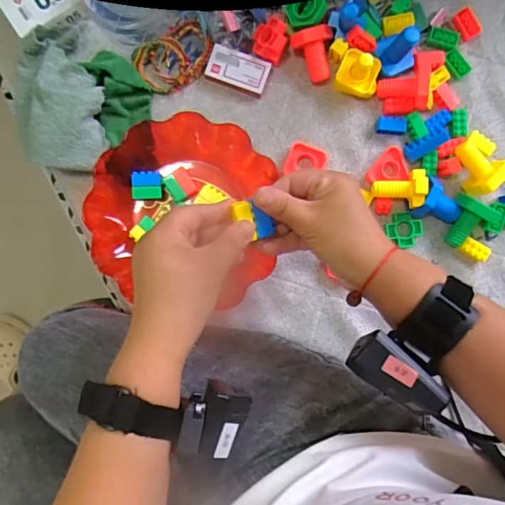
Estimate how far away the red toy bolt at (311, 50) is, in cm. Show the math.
Opposite edges: (315, 25), (315, 84)
True span ~ 6.6 cm
Apparent span = 84 - 25 = 59 px
Focal length ~ 450 px
Depth = focal length * true span / apparent span = 450 * 6.6 / 59 = 50.3 cm
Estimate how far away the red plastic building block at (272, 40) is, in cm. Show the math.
Opposite edges: (273, 15), (273, 65)
True span ~ 5.7 cm
Apparent span = 65 - 15 = 50 px
Depth = focal length * true span / apparent span = 450 * 5.7 / 50 = 51.3 cm
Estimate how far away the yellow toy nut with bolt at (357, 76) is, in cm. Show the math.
Opposite edges: (365, 52), (351, 96)
True span ~ 5.0 cm
Apparent span = sqrt((365 - 351)**2 + (96 - 52)**2) = 46 px
Depth = focal length * true span / apparent span = 450 * 5.0 / 46 = 48.9 cm
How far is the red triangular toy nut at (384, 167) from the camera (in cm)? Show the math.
Opposite edges: (366, 173), (409, 172)
True span ~ 4.9 cm
Apparent span = sqrt((409 - 366)**2 + (173 - 172)**2) = 43 px
Depth = focal length * true span / apparent span = 450 * 4.9 / 43 = 51.3 cm
